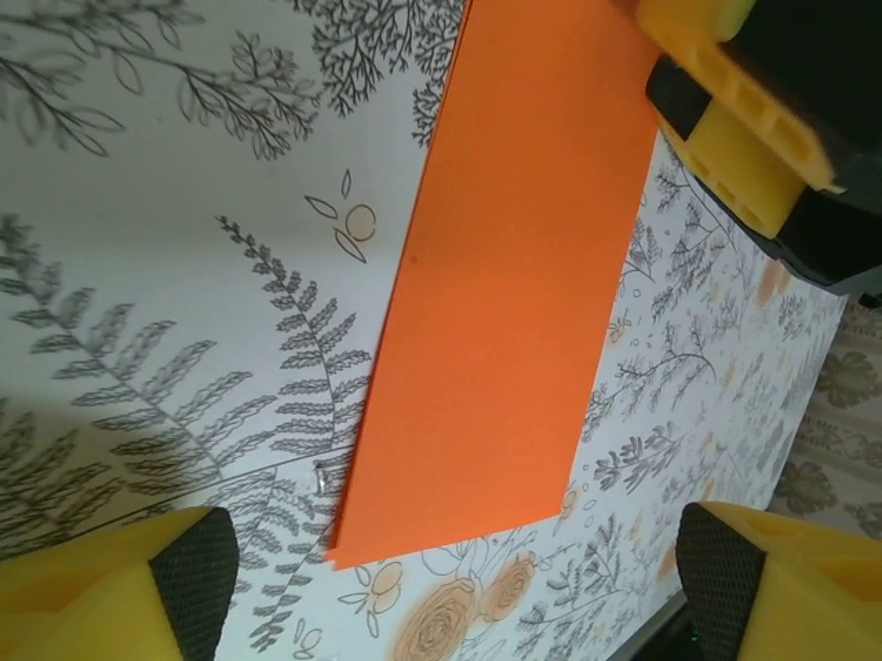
Laterally, the narrow orange rectangle at pixel <510, 305> lies away from the gripper tips by 16 mm right.
The approach depth from the fingertips to the narrow orange rectangle at pixel <510, 305> is about 70 mm.
